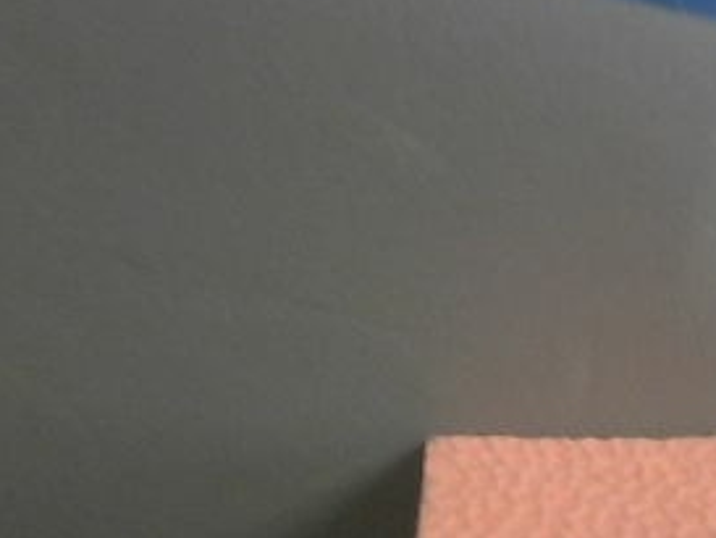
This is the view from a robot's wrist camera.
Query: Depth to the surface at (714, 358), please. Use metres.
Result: 0.171
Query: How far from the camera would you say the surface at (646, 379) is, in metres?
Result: 0.173
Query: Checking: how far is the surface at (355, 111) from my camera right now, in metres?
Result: 0.170
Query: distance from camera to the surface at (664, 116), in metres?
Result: 0.166
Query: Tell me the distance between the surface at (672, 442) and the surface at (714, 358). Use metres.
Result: 0.014
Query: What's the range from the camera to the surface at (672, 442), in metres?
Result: 0.172
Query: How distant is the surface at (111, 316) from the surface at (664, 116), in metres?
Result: 0.083
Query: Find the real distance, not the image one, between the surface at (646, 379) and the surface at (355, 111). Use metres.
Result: 0.056
